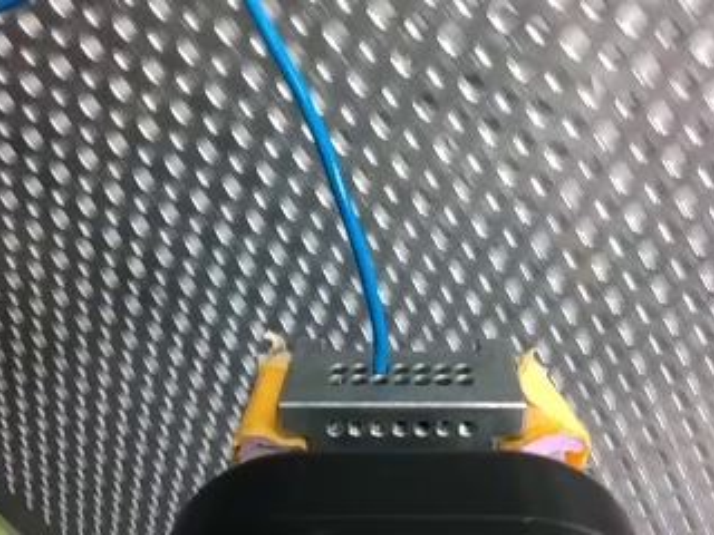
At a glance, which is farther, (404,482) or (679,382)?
(679,382)

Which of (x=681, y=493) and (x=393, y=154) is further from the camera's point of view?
(x=681, y=493)

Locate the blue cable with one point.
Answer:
[335, 177]

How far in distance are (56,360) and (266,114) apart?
232 millimetres

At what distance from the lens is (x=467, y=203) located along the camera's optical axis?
0.954 feet

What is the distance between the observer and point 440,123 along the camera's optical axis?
0.273 metres

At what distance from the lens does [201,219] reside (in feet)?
1.090

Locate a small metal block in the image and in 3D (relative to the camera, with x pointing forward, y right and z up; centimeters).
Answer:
(398, 404), at (10.8, 0.7, -2.2)

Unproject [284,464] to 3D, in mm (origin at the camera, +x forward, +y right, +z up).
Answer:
(84, -9, -25)

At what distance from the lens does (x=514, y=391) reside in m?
0.109

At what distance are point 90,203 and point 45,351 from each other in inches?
4.93

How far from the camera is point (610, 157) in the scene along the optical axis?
0.863ft

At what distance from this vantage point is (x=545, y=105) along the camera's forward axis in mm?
259

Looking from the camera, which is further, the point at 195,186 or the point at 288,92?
the point at 195,186

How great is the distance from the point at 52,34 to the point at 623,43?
9.10 inches

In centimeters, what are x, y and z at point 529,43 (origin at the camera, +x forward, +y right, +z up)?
(24.7, 6.3, 8.2)

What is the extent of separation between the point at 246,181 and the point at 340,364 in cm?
20.7

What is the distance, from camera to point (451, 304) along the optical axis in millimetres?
324

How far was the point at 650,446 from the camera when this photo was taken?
1.139 feet
